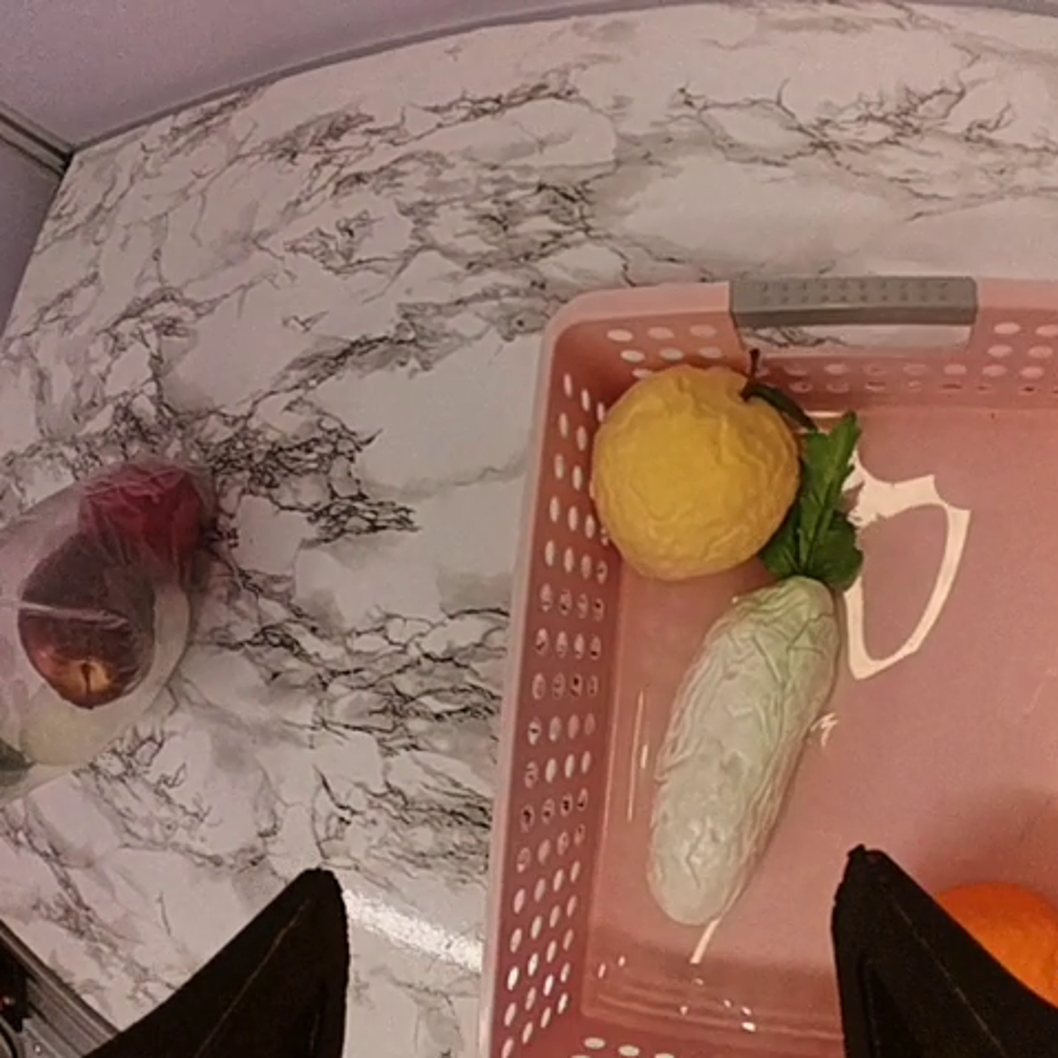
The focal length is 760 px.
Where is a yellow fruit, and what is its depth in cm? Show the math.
Pixel: (694, 475)
Edges: (614, 544), (763, 403)
Size in the image = √((763 - 614)² + (544 - 403)²) = 205 px
Actual size ≈ 7.0 cm
Depth = focal length × actual size / size in the image = 760 × 7.0 / 205 = 26.0 cm
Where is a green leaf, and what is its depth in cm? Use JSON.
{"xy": [818, 542], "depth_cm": 26.1}
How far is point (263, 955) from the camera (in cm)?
6.9
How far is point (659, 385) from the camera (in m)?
0.251
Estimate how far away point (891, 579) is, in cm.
27.6
